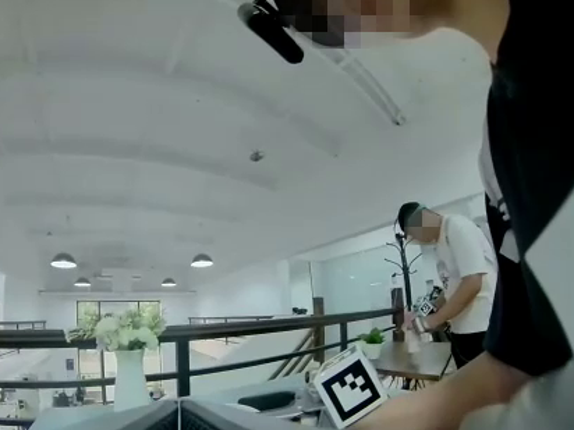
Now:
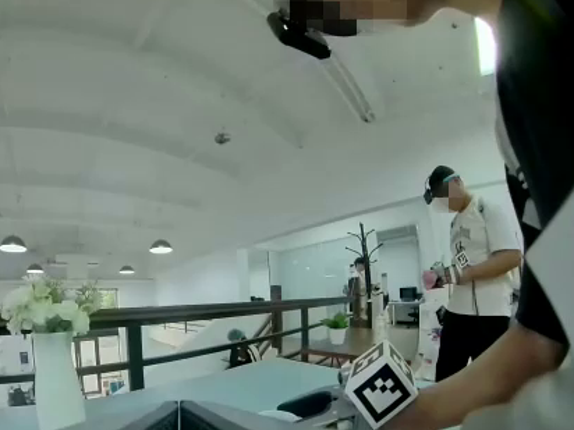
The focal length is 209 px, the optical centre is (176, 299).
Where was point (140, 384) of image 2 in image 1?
[186, 393]
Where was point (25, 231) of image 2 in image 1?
[74, 248]
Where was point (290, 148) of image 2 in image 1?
[325, 157]
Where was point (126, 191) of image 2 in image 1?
[166, 208]
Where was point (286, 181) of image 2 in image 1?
[323, 191]
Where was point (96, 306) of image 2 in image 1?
[162, 330]
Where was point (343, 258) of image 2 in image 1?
[385, 267]
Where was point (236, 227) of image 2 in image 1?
[275, 239]
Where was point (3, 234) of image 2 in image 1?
[54, 251]
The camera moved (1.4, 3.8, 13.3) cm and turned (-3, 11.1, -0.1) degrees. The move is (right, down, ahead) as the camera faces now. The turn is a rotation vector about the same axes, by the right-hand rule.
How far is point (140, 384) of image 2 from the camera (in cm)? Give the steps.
Same point in image 1: (186, 393)
Lens distortion: small
Corrected for the turn = (186, 393) rotated by (3, -11.1, 0.1) degrees = (145, 381)
Parallax in x = 145 - 140 = 5 px, too small to triangulate
Estimated depth ≈ 85.2 cm
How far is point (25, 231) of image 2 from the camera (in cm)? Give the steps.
Same point in image 1: (74, 248)
Lens distortion: too large to triangulate
Estimated depth ≈ 474.7 cm
